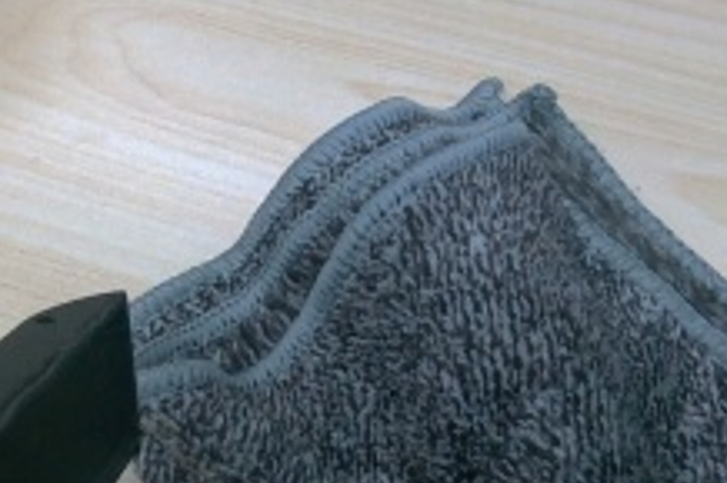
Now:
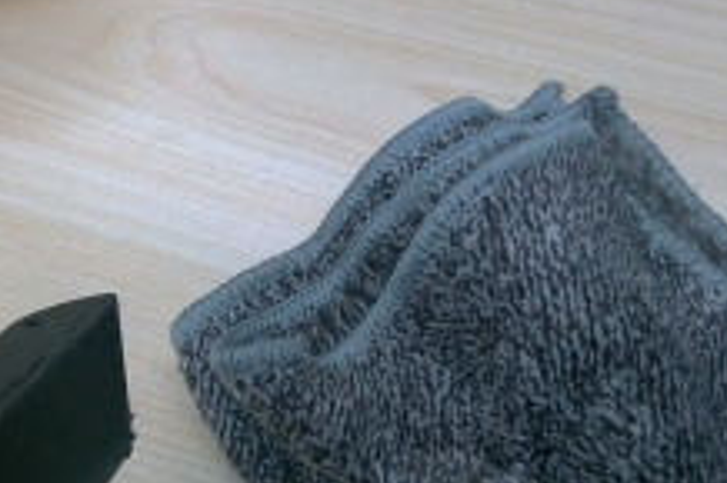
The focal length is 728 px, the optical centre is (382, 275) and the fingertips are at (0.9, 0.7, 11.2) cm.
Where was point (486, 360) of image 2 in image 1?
[409, 378]
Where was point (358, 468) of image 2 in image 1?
out of view
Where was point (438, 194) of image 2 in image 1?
[359, 203]
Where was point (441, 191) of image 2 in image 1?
[363, 199]
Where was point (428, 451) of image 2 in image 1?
[351, 473]
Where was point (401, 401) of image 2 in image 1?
[324, 420]
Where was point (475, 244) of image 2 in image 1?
[395, 257]
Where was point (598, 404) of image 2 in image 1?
[522, 426]
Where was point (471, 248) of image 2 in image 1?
[392, 260]
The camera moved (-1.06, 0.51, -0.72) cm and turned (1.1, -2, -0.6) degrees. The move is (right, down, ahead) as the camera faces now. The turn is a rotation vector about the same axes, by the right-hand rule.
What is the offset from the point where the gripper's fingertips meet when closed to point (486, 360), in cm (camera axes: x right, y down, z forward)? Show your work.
Same point in image 1: (409, 378)
Lens distortion: small
Without the rotation = (409, 378) rotated by (-1.1, 2, 0.6) degrees = (433, 393)
Parallax in x = 433 - 486 = -53 px
Pixels from centre = 433 - 382 = 51 px
Depth = (focal length × move right - pixels from centre × move ahead) / parallax = (728 × (-1.06) - 51 × (-0.72)) / (-53) = (-771.68 - (-36.72)) / (-53) = -734.96 / (-53) = 13.9 cm
Right of the camera = (x - centre x) × depth / focal length = (486 - 382) × 13.9 / 728 = 2.0 cm
Down from the camera = (y - centre y) × depth / focal length = (360 - 275) × 13.9 / 728 = 1.6 cm
Offset = (right, down, depth) - fingertips = (2.0, 1.6, 13.9) - (0.9, 0.7, 11.2) = (1.1, 0.9, 2.7) cm
Would closing now pinch that exact spot? no
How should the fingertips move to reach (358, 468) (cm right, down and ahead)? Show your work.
Same point in image 1: out of view, so can't triangulate
Depth by eye ≈ 12.8 cm
Right of the camera = (x - centre x) × depth / focal length = (358 - 382) × 12.8 / 728 = -0.4 cm
Down from the camera = (y - centre y) × depth / focal length = (468 - 275) × 12.8 / 728 = 3.4 cm
Offset = (right, down, depth) - fingertips = (-0.4, 3.4, 12.8) - (0.9, 0.7, 11.2) = (-1.3, 2.7, 1.6) cm
Would closing now pinch that exact spot? no
